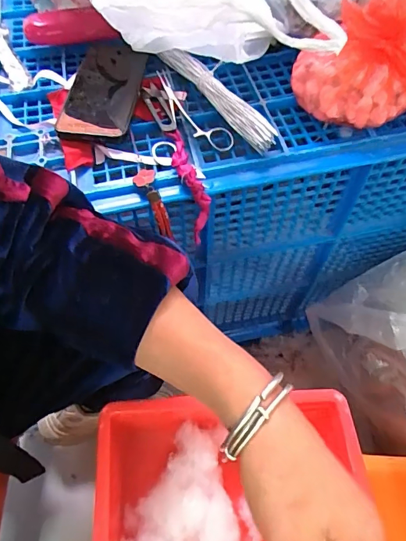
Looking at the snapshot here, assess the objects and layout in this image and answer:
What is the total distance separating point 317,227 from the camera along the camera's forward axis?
1.809 feet

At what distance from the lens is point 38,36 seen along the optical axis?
487 millimetres

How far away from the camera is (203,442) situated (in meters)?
0.433

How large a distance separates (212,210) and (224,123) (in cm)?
9.7

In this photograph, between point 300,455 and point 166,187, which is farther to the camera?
point 166,187

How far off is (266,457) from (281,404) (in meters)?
0.032

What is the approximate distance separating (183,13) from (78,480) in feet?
2.492

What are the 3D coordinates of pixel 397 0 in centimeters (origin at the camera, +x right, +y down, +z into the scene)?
(17.3, -24.3, 37.9)

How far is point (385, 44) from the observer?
0.416 metres

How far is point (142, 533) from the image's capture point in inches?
15.81

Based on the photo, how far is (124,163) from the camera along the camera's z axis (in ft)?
1.427

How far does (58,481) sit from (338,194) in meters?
0.680

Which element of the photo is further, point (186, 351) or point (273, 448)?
point (186, 351)

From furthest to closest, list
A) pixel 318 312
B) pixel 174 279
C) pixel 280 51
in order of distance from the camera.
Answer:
pixel 318 312, pixel 280 51, pixel 174 279

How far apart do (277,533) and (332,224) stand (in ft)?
1.302

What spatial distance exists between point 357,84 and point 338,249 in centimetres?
25.9

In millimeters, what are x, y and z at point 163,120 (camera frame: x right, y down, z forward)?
(-44, -169, 455)

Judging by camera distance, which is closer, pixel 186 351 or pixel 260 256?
pixel 186 351

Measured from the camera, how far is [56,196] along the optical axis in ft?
1.019

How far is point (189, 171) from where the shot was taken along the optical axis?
1.315 ft

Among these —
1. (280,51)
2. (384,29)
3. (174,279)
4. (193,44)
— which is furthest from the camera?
(280,51)

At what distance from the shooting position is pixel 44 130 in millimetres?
441

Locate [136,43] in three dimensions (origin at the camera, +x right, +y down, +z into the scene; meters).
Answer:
(-0.075, -0.258, 0.457)
